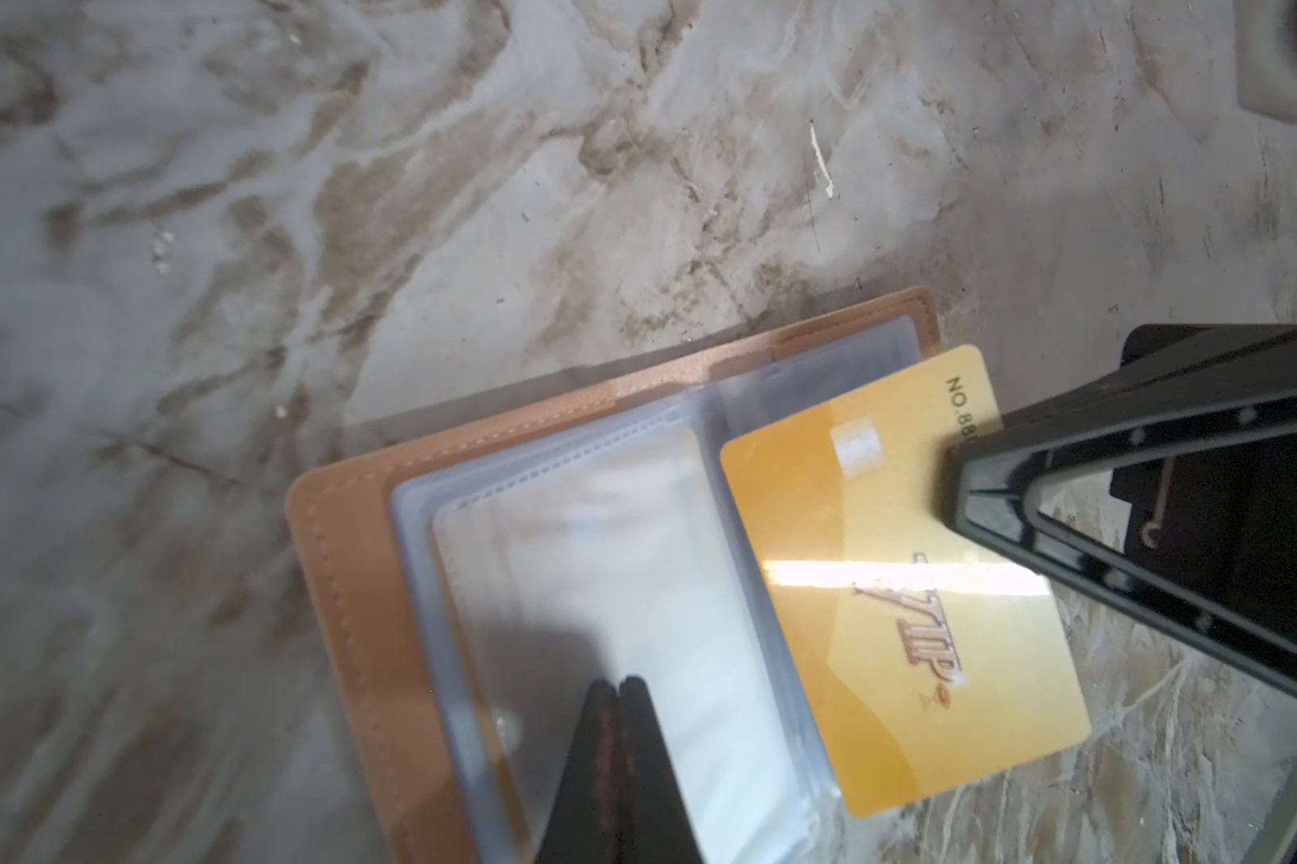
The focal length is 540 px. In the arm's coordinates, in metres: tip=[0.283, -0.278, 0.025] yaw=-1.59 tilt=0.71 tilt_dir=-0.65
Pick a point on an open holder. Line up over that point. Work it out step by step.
Open holder: at (347, 568)
Spot straight below the gripper: (573, 686)
Offset right in the image ≈ -0.041 m
Offset up in the image ≈ 0.025 m
Image right, in the arm's axes = (cos(yaw), sin(yaw)) = (cos(-1.59), sin(-1.59)) = (-0.019, -1.000)
Image up, in the arm's axes = (-sin(yaw), cos(yaw)) = (1.000, -0.019)
Move = offset right * image right + offset up * image up = -0.041 * (-0.019, -1.000) + 0.025 * (1.000, -0.019) = (0.026, 0.041) m
Target = tip + move = (0.283, -0.278) + (0.026, 0.041) = (0.309, -0.237) m
Length of the move = sqrt(0.026^2 + 0.041^2) = 0.049 m
Lined up to begin with (within 0.02 m)? 0.049 >= 0.02, so no
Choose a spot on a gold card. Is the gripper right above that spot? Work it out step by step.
Gold card: at (881, 593)
Spot straight below the gripper: (573, 686)
Offset right in the image ≈ 0.057 m
Offset up in the image ≈ 0.016 m
Image right, in the arm's axes = (cos(yaw), sin(yaw)) = (cos(-1.59), sin(-1.59)) = (-0.019, -1.000)
Image up, in the arm's axes = (-sin(yaw), cos(yaw)) = (1.000, -0.019)
Move = offset right * image right + offset up * image up = 0.057 * (-0.019, -1.000) + 0.016 * (1.000, -0.019) = (0.015, -0.057) m
Target = tip + move = (0.283, -0.278) + (0.015, -0.057) = (0.298, -0.335) m
Length of the move = sqrt(0.015^2 + (-0.057)^2) = 0.059 m
Lined up (within 0.02 m)? 0.059 >= 0.02, so no
